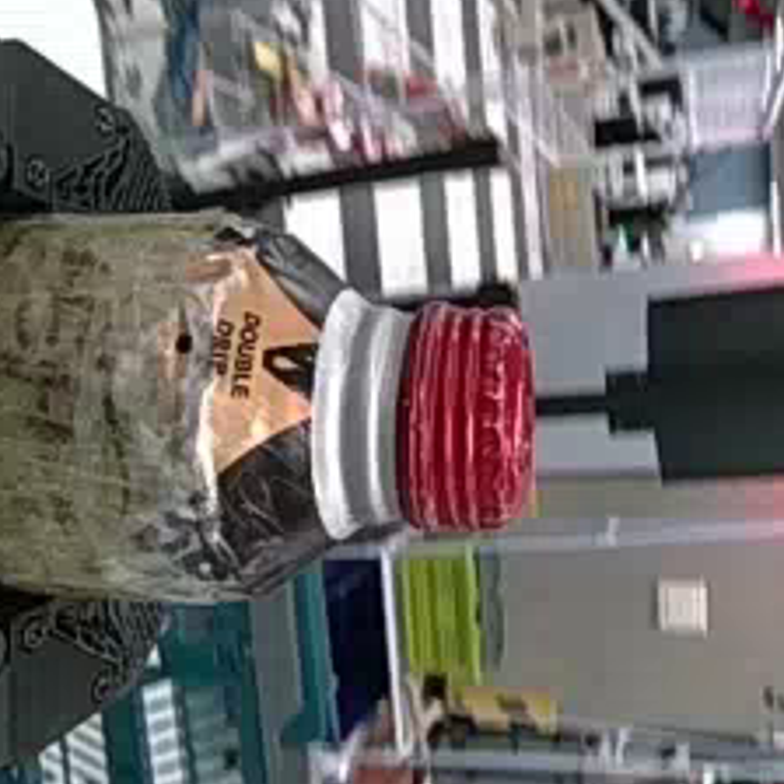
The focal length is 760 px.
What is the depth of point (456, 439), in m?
0.12
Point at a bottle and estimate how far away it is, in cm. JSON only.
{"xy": [134, 414], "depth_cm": 11.4}
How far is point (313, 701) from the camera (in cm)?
42.5
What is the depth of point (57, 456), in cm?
11.8
